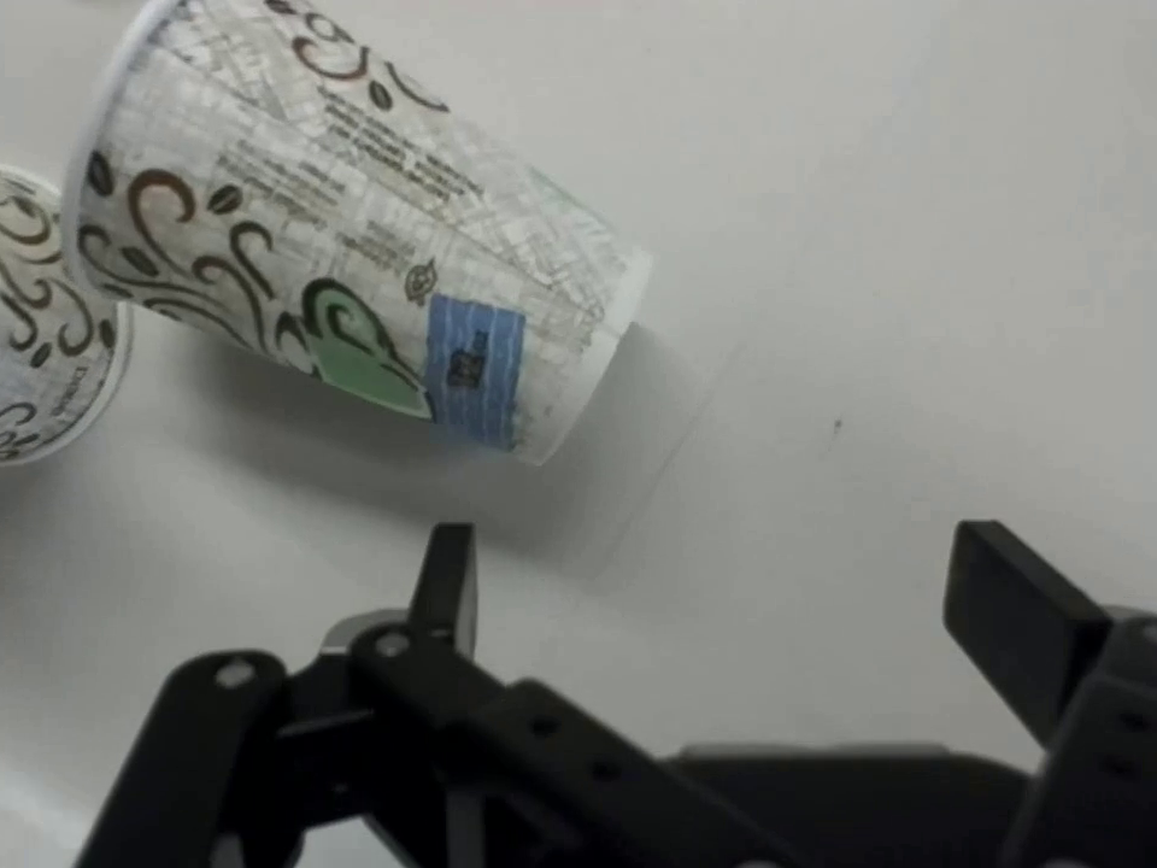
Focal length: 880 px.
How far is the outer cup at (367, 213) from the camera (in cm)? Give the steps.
True span: about 11.0 cm
Edges: (98, 103), (630, 321)
Span in the image = sqrt((630 - 98)^2 + (321 - 103)^2) = 575 px
Depth = focal length * true span / span in the image = 880 * 11.0 / 575 = 16.8 cm
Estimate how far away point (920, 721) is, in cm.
25.8
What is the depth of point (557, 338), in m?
0.185
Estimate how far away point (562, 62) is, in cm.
24.9
